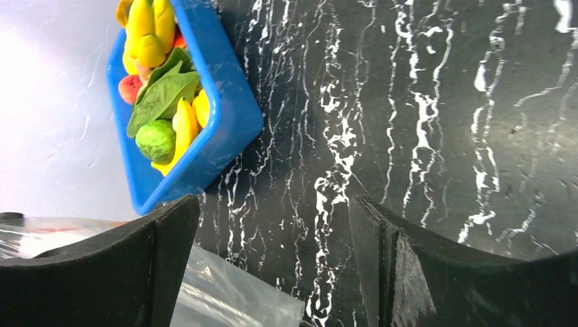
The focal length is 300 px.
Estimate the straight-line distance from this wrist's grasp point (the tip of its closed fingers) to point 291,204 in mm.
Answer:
310

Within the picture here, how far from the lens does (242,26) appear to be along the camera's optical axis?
0.548 metres

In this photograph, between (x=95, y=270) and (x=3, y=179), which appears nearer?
(x=95, y=270)

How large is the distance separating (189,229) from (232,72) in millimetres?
405

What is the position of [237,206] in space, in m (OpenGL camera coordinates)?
(-0.095, -0.074, -0.542)

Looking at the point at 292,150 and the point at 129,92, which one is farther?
the point at 129,92

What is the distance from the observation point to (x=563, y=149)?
251 mm

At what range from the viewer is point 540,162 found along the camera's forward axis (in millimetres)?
261

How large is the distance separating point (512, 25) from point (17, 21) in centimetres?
85.6

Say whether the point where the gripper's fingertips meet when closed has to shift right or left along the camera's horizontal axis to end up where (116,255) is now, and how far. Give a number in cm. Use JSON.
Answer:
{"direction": "left", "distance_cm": 3.8}

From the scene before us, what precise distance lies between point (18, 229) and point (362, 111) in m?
0.374

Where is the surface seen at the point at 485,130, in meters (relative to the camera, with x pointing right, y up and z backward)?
(0.194, 0.036, -0.289)

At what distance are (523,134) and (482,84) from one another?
2.40 inches

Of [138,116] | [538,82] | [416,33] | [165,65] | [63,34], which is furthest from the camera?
[63,34]

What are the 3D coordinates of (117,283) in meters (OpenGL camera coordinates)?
(-0.043, -0.029, -0.073)

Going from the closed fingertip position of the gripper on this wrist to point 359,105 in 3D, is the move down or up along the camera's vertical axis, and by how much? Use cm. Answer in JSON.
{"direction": "up", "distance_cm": 9.6}

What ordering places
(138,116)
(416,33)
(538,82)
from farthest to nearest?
1. (138,116)
2. (416,33)
3. (538,82)

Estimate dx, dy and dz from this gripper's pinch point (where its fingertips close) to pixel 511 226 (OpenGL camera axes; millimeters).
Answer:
(216, -39, -124)

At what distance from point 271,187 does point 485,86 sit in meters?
0.317

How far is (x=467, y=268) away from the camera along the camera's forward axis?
5.4 centimetres

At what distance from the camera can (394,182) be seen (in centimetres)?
34.9

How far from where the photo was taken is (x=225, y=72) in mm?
468

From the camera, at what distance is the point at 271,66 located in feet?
1.619

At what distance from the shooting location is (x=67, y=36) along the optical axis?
2.190ft

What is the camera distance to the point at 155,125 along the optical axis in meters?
0.476

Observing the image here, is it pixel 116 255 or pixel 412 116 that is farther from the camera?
pixel 412 116

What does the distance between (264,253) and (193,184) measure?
17.9 cm
